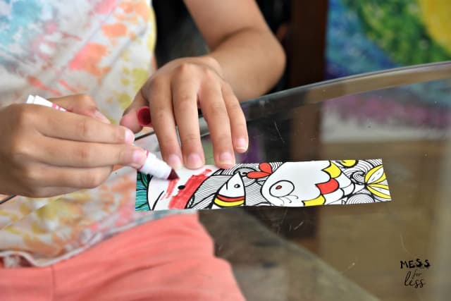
Q1. Tell me the distance from the camera to the marker seen at <149, 161>.
A) 22.6 cm
B) 47.4 cm
A1. B)

Q2. Tell me the distance from the camera to point <287, 241>.
A) 47.2 cm
B) 11.9 cm
C) 29.8 cm
D) 18.9 cm
A2. A)

Q3. Tell me the distance from the camera to point <102, 3>.
A) 103.3 cm
B) 59.7 cm
A3. B)

Q4. Tell me the distance from the camera to point <127, 218>.
A) 51.3 cm
B) 173.2 cm
C) 94.3 cm
A4. A)

Q5. Tell me the distance from the camera to point <25, 118>.
A) 43.5 cm
B) 74.0 cm
A5. A)

Q6. Point <127, 218> to the marker seen at <149, 161>, how far?
A) 5.8 cm
B) 3.5 cm
A6. A)

